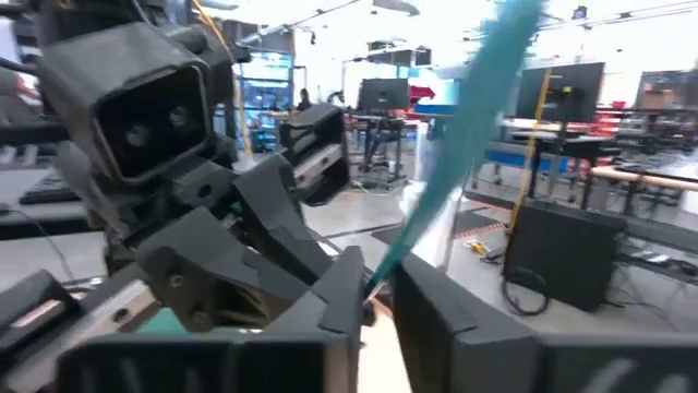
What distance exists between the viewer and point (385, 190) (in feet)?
15.439

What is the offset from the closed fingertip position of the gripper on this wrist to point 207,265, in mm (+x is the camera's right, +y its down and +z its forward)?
(-63, 7, 23)

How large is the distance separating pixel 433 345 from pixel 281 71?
18.571 ft

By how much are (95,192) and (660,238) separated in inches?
104.31

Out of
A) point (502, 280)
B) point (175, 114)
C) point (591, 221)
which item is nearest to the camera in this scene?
point (175, 114)

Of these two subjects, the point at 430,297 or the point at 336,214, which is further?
the point at 336,214

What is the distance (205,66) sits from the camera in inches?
5.70

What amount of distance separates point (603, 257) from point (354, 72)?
4.327 m

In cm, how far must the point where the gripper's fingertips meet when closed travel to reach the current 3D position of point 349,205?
392.6

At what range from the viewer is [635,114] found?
396.3 cm

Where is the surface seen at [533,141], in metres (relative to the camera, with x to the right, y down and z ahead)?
(1.558, -0.475, 2.926)

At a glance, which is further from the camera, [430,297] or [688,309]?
[688,309]

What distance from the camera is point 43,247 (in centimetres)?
80.8

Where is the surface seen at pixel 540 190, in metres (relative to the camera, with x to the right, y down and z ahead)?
(1.918, -0.078, 3.481)

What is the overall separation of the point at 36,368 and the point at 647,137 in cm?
334.0

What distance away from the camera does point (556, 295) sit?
7.032 feet

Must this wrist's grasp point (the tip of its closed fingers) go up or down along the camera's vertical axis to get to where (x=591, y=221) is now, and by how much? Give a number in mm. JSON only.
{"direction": "down", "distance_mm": 109}

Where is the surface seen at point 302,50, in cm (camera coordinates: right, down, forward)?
(-66.9, -223.3, 533.4)

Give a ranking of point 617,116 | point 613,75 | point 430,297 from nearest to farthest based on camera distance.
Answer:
1. point 430,297
2. point 617,116
3. point 613,75

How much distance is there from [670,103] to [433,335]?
5.505 metres

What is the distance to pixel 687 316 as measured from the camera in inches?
79.49

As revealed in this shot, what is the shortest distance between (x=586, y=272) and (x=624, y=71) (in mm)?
3787

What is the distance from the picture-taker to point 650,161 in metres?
2.264

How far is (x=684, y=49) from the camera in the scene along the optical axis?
13.494ft

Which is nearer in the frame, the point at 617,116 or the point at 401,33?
the point at 617,116

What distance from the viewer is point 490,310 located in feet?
0.218

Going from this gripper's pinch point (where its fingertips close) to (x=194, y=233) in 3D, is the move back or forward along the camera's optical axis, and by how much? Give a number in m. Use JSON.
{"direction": "forward", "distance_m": 0.029}
